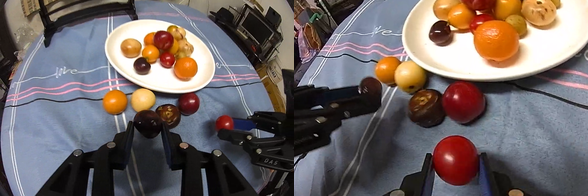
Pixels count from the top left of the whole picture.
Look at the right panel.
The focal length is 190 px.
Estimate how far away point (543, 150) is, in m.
0.142
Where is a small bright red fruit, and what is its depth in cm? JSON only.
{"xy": [456, 160], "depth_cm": 10.6}
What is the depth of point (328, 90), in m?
0.158
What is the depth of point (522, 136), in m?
0.155
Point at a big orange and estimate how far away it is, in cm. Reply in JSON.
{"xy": [496, 40], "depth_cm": 16.2}
